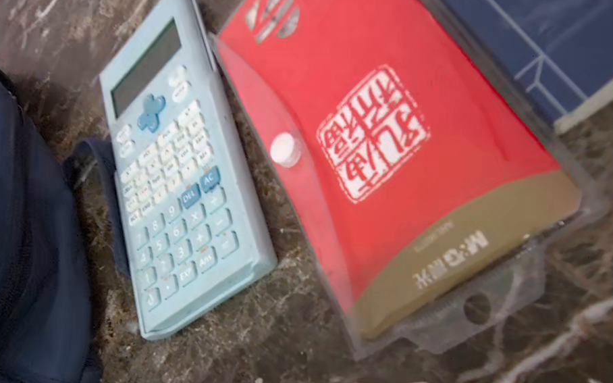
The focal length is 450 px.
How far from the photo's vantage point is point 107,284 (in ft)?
0.843

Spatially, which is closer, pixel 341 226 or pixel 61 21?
pixel 341 226

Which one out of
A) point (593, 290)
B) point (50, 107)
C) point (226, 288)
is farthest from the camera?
point (50, 107)

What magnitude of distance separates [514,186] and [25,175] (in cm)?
26.9

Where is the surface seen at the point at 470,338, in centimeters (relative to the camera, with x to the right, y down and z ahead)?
(5.1, 4.5, 14.5)

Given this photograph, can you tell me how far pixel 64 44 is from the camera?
1.181ft

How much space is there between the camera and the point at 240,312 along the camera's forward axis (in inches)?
7.77

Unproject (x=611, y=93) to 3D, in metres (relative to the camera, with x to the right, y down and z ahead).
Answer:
(0.083, -0.024, 0.139)

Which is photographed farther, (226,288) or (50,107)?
(50,107)

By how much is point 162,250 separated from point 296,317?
0.074 m

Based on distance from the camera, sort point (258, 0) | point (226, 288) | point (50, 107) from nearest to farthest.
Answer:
point (226, 288)
point (258, 0)
point (50, 107)

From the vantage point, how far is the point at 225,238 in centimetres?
18.8

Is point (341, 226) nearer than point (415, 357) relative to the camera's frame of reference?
No

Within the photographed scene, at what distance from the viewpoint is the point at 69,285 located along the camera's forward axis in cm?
24.5

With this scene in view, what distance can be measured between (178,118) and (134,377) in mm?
130

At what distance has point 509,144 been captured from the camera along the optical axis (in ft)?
0.489

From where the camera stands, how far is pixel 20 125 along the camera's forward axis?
1.010ft

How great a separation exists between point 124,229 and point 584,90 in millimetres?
203

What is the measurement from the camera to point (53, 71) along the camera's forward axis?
36.0cm

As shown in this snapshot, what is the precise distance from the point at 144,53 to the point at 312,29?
0.367 ft

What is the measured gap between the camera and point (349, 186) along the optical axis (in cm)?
17.5

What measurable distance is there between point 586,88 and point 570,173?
0.071ft

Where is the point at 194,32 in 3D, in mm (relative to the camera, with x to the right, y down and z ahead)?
(-59, -75, 242)
